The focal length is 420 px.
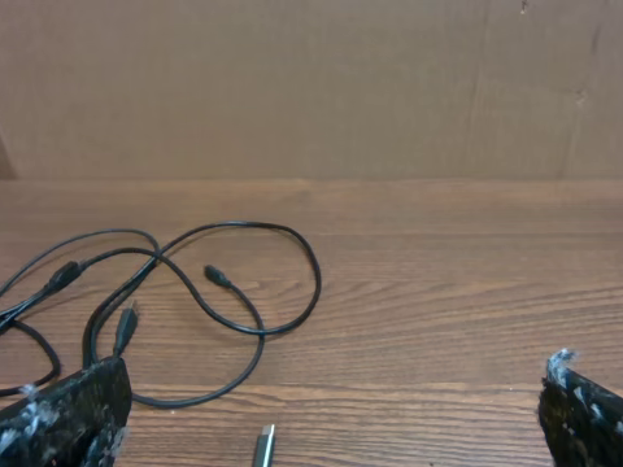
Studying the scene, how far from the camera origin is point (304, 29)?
0.527 metres

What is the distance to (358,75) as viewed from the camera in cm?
54.9

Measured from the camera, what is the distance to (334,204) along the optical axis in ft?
1.795

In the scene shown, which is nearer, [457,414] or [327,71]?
[457,414]

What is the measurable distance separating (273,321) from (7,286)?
269 mm

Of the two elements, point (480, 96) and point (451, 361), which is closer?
point (451, 361)

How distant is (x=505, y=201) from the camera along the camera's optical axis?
1.745 feet

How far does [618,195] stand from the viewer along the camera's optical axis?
1.742 feet

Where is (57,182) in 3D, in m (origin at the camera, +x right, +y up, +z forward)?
(-0.378, 0.077, 0.654)

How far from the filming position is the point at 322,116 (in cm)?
57.9

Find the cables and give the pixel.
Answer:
(157, 256)

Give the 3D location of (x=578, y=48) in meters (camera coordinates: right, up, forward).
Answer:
(0.339, 0.235, 0.509)

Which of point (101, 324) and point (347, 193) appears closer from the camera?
point (101, 324)

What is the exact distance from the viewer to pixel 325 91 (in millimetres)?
563

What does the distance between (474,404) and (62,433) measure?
10.41 inches

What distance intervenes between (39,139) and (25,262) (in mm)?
257

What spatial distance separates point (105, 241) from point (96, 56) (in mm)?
258

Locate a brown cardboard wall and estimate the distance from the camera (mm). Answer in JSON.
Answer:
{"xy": [314, 78], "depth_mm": 555}

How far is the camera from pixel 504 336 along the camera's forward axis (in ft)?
1.072
